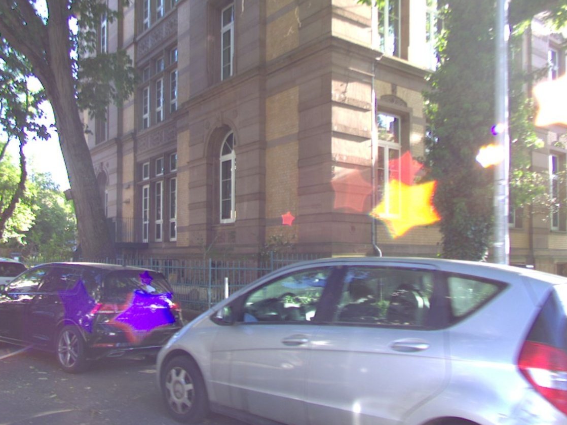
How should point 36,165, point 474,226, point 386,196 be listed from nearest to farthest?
point 474,226
point 386,196
point 36,165

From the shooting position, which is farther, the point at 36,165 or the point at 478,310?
the point at 36,165

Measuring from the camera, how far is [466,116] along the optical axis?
10.0m

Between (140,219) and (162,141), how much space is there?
147 inches

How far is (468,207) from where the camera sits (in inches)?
377

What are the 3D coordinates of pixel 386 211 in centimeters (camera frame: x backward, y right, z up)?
(-1491, 287, 1)

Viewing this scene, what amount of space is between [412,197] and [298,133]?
3918mm

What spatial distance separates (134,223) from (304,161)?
11.0m

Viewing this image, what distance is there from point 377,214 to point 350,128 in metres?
2.38

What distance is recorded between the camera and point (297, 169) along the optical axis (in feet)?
46.0

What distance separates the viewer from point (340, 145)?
13.2 meters

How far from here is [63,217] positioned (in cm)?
6069

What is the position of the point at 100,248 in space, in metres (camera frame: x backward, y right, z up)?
(-14.25, -5.37, -1.02)

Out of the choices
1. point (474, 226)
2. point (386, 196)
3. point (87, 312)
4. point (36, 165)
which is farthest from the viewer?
point (36, 165)

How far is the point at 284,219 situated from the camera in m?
14.4

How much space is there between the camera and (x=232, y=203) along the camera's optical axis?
16.6 m

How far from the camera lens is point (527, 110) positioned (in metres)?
10.1

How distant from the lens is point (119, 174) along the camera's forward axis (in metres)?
23.0

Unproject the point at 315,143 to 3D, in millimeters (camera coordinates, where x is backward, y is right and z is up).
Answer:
(-13557, 790, 1733)

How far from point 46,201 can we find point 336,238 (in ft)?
190

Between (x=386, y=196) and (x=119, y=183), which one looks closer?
(x=386, y=196)

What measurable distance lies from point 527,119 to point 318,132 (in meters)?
4.95

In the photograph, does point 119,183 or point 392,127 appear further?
point 119,183
